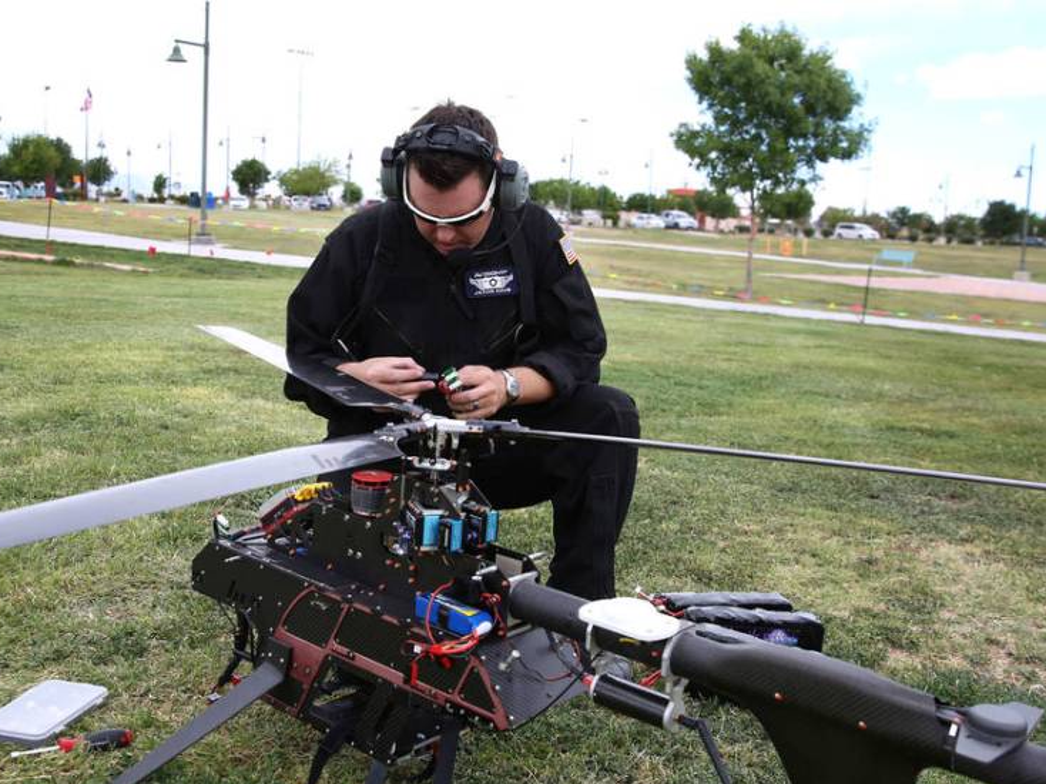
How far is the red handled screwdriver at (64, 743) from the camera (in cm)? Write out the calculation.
Opposite edges: (9, 757), (134, 734)
Actual size across the line of sight ≈ 39.0 cm
Apparent size = sqrt((134 - 9)^2 + (757 - 734)^2) = 127 px
Focal length ≈ 1020 px
Depth = focal length * actual size / apparent size = 1020 * 39.0 / 127 = 313.2 cm
